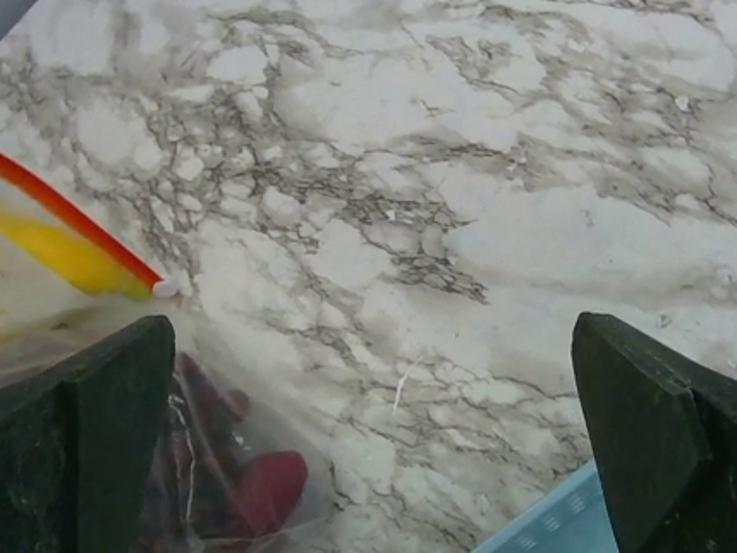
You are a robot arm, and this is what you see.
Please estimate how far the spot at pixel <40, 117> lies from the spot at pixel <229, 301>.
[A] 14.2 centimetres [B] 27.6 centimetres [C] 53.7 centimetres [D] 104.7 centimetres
B
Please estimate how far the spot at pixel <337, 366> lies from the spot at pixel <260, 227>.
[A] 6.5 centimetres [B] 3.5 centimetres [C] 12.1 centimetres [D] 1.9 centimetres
C
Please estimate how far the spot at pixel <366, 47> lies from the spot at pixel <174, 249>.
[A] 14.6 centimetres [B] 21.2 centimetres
B
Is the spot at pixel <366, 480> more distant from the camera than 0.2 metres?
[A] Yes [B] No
A
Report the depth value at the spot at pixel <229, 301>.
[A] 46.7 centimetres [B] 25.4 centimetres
A
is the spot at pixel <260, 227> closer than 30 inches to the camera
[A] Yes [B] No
A
